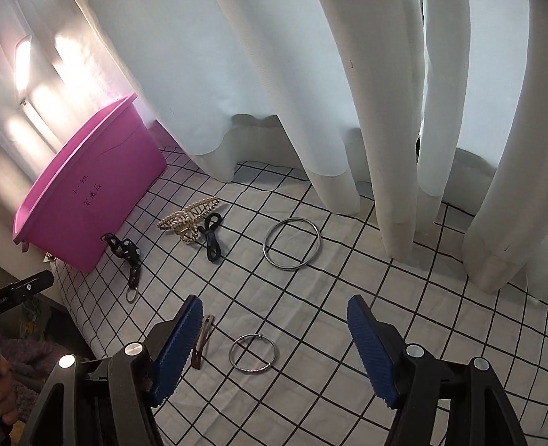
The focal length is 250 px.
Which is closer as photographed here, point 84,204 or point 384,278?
point 384,278

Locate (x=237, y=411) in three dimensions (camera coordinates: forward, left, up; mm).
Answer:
(204, 40, -197)

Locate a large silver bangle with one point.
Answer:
[293,243]

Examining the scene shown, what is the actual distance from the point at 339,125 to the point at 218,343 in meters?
0.290

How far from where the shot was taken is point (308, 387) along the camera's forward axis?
8.04 inches

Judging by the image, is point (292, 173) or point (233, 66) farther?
point (292, 173)

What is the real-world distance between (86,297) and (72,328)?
0.257ft

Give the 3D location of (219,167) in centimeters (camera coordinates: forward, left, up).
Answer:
(39.0, 8.8, 9.1)

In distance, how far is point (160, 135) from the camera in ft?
1.793

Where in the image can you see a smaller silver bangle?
[252, 354]

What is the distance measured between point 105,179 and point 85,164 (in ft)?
0.175

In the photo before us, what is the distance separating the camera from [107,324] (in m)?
0.317

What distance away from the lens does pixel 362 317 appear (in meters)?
0.093

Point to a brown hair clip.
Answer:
(202,340)

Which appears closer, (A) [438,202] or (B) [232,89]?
(A) [438,202]

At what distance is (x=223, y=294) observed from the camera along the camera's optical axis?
0.961 ft

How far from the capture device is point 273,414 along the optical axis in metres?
0.195

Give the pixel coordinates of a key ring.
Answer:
(128, 255)

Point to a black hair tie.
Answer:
(211, 241)

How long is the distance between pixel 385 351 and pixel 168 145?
2.096ft

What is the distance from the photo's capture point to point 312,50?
0.571 feet

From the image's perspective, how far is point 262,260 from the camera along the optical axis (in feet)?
1.000
